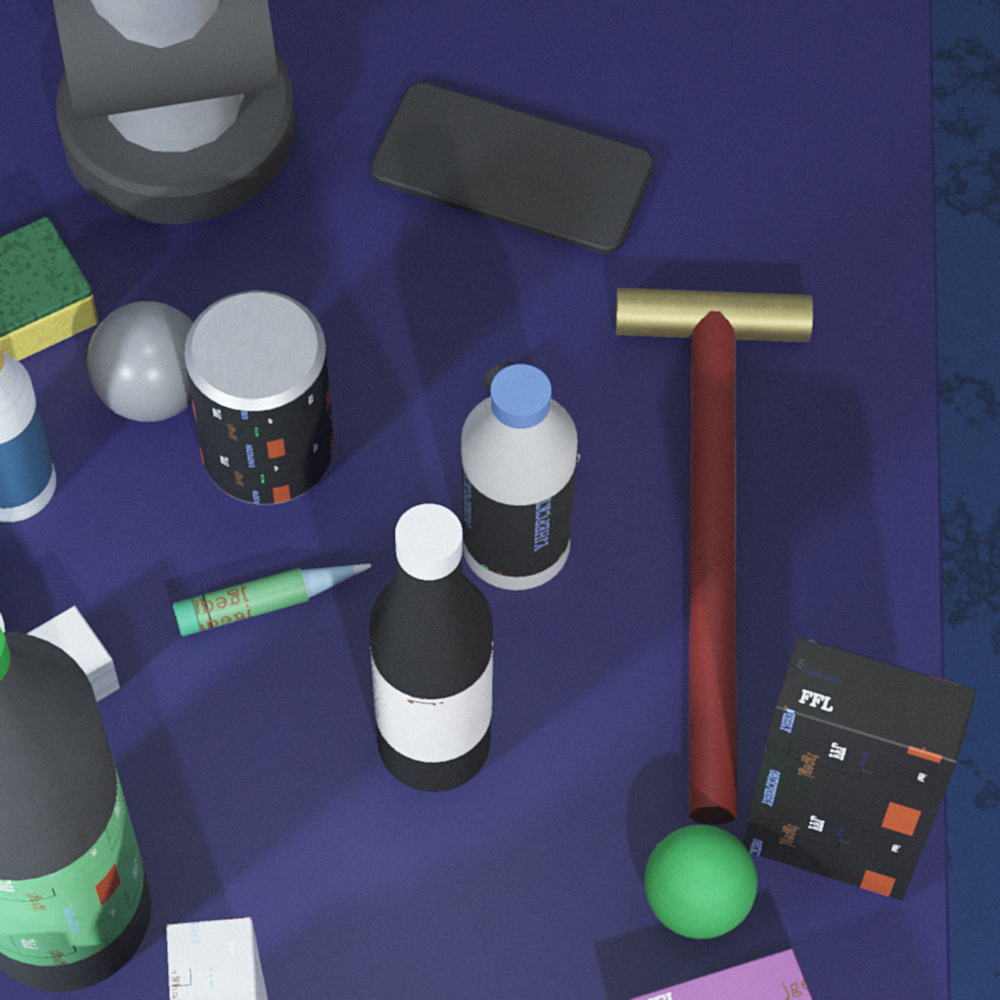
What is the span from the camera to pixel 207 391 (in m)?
1.423

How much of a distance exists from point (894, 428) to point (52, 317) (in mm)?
478

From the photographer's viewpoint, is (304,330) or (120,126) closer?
(304,330)

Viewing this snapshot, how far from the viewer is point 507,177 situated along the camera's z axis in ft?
5.288

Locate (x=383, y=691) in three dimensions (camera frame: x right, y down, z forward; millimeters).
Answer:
(-57, 94, 1350)

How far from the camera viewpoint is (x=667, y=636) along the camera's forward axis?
1477 millimetres

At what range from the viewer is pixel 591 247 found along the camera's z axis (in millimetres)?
1592

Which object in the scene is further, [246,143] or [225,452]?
[246,143]

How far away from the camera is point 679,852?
53.54 inches

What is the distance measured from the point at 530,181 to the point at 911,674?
0.467 metres

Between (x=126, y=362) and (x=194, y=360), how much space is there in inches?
2.81

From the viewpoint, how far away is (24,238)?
1.554 metres

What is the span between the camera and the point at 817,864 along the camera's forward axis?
4.595 feet

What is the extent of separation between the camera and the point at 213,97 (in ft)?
5.039

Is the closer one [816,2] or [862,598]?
[862,598]

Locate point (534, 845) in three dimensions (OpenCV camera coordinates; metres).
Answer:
(0.018, 0.179, 1.418)
